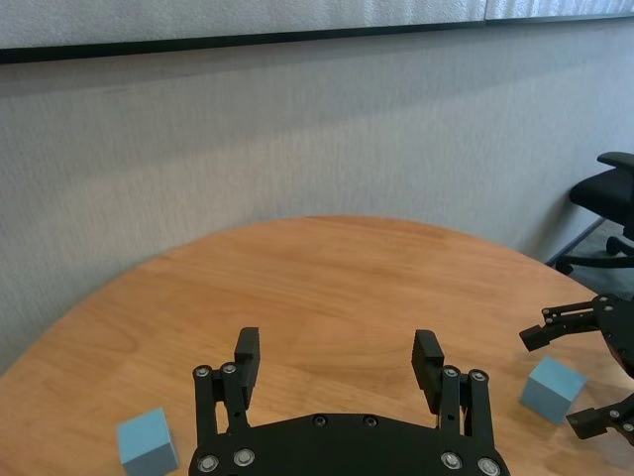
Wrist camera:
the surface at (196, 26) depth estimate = 0.414 meters.
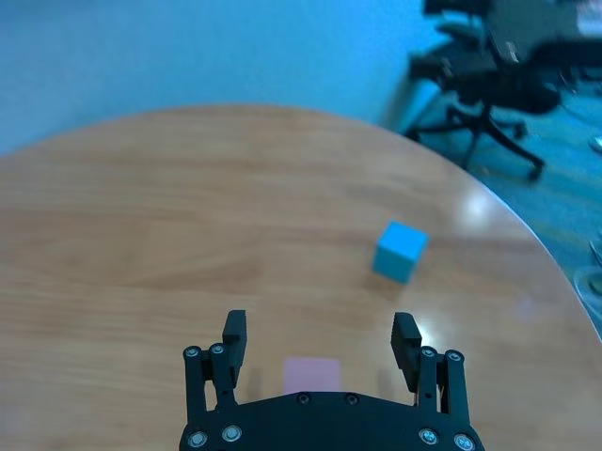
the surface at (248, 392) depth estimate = 0.224 meters.
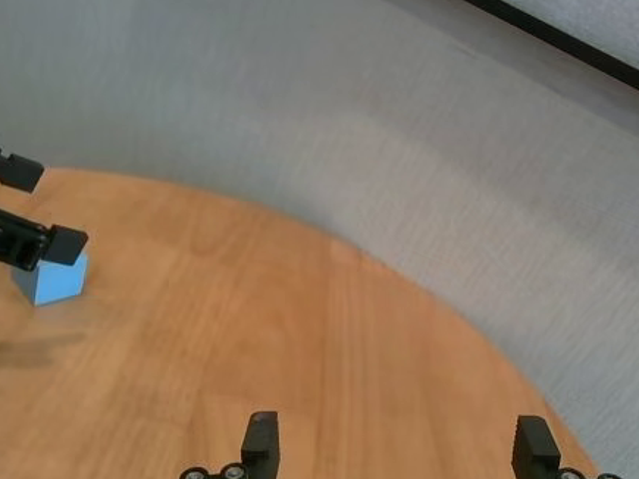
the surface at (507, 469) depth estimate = 0.381 meters.
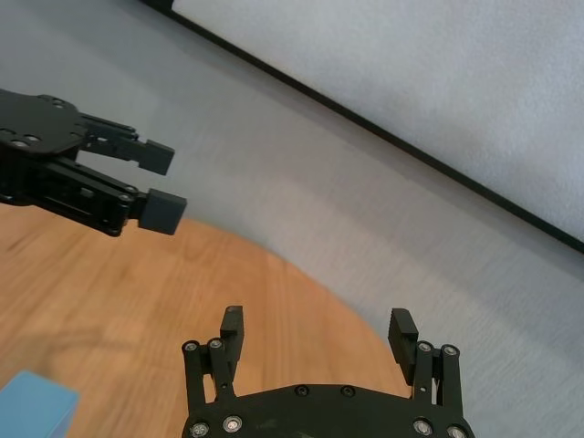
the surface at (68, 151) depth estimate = 0.158 meters.
